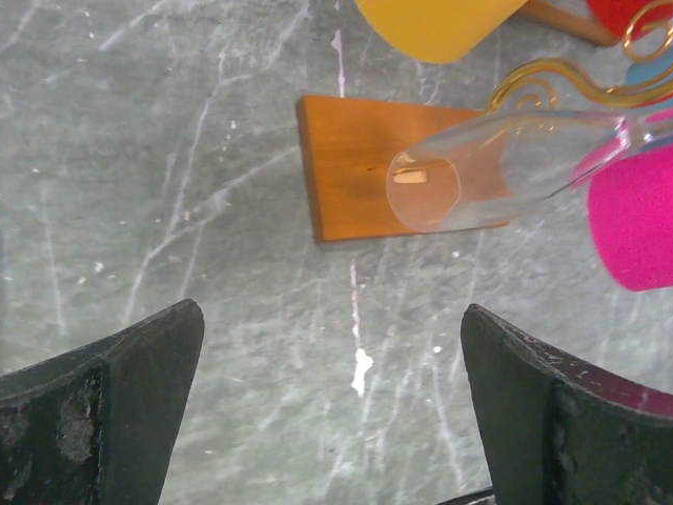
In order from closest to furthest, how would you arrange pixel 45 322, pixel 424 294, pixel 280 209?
pixel 45 322
pixel 280 209
pixel 424 294

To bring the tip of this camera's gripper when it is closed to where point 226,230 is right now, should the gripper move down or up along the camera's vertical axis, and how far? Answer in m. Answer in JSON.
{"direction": "up", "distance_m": 0.035}

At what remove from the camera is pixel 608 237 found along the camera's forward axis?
25.0cm

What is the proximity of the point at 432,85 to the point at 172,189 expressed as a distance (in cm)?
28.3

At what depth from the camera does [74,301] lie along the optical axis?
0.291 meters

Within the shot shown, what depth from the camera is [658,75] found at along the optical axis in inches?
8.99

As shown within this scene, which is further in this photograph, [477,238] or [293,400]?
[477,238]

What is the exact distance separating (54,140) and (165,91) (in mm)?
83

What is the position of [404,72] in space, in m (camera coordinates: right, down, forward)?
(0.067, -0.178, 0.446)

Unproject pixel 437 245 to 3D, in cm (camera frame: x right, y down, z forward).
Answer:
(9.8, -0.7, 43.4)

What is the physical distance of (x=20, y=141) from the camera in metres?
0.290

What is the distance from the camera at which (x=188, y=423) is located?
311 millimetres

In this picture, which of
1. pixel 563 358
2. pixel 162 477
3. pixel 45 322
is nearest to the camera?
pixel 563 358

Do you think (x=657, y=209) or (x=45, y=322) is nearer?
(x=657, y=209)

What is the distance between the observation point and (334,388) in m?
0.364

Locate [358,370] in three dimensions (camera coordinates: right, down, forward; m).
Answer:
(0.018, 0.098, 0.376)

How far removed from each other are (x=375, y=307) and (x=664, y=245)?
218 millimetres

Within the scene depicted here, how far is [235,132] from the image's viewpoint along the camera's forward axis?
1.169 feet

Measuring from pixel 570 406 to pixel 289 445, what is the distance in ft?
0.989

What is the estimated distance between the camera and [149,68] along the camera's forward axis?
333mm

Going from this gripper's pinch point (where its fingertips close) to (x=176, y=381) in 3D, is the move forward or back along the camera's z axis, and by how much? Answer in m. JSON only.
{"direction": "back", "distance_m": 0.021}

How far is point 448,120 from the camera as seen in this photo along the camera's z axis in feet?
1.423

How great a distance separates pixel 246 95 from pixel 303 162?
6.9cm

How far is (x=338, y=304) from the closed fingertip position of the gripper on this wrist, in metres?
0.228

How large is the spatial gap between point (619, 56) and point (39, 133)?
0.722m

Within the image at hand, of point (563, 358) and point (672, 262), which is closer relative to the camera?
point (563, 358)

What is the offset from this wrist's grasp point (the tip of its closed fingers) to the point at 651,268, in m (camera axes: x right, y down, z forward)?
(0.175, -0.009, 0.093)
